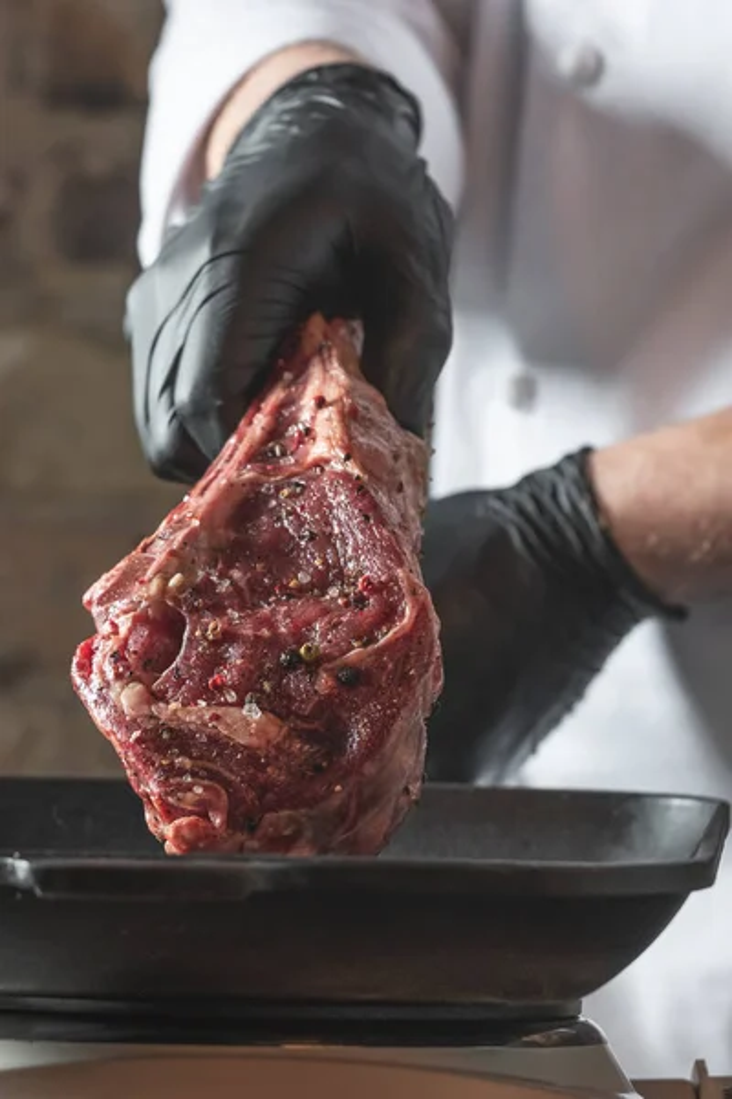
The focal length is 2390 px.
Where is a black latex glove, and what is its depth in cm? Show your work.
Position in the image: (295, 262)
Opposite edges: (149, 460), (416, 105)
Apparent size = √((416 - 149)² + (460 - 105)²) = 444 px
True size ≈ 18.0 cm
Depth = focal length × true size / apparent size = 2390 × 18.0 / 444 = 96.9 cm
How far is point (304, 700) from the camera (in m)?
0.809
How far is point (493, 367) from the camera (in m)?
1.313
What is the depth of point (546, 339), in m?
1.264
